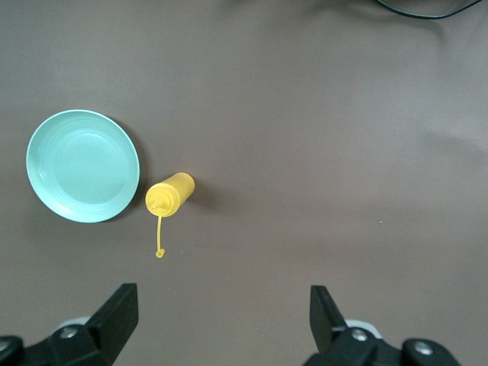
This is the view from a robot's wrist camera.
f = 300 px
For alignment with the bottle at (169,195), what lateral step should the arm take?
a) left 8.8 centimetres
b) right 8.8 centimetres

a

wrist view, how much up or down to line the jaws with the bottle at (169,195) in cm?

up 1.8 centimetres

